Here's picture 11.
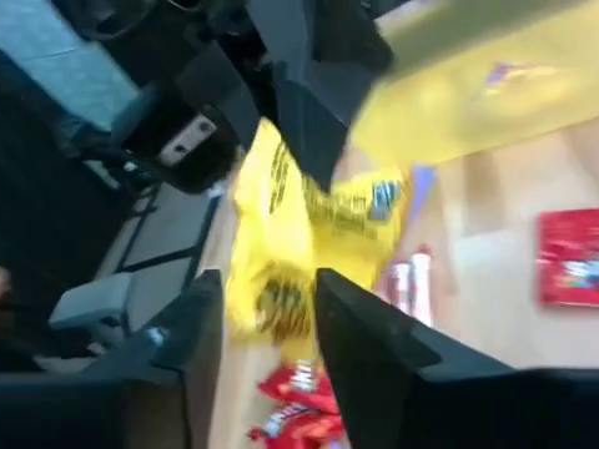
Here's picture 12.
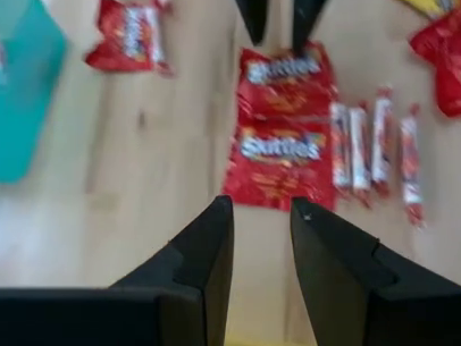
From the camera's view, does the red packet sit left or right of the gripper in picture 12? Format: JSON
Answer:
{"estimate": "left"}
